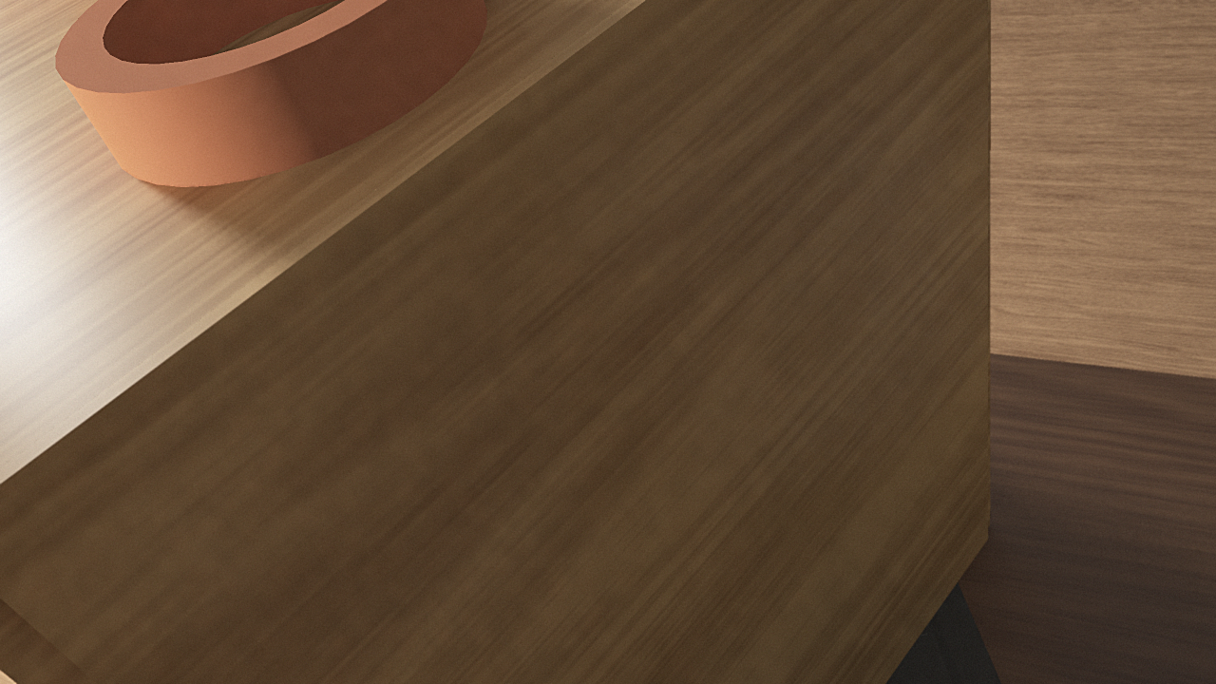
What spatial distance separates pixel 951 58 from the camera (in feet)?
1.19

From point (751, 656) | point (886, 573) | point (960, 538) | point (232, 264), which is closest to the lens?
point (232, 264)

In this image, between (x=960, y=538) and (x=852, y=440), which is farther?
(x=960, y=538)

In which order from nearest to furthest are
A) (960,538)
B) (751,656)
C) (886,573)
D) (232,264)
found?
(232,264), (751,656), (886,573), (960,538)

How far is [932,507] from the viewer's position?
1.639ft

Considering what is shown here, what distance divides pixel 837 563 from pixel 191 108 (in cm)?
32.0

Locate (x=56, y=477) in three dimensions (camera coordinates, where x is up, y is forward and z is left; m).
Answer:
(-0.023, 0.179, 0.094)

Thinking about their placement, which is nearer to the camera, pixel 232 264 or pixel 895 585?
pixel 232 264

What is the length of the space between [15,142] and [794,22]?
211 mm

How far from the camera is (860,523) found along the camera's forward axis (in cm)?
44.2

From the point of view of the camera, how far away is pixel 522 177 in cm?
23.5

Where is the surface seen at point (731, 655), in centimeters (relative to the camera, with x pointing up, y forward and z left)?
(-11.8, 39.4, -4.7)

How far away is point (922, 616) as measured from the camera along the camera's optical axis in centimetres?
54.3

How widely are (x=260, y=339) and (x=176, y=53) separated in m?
0.12

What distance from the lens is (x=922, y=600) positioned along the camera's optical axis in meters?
0.54

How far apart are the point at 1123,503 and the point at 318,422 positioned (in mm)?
504

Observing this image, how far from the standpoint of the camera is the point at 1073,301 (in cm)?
179.3

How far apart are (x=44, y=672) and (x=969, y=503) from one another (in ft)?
1.48

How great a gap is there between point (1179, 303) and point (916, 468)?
1505mm

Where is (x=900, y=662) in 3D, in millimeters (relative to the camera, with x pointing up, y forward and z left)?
(-166, 541, -151)

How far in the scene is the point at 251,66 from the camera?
0.21 meters

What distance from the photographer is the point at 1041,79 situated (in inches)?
89.88
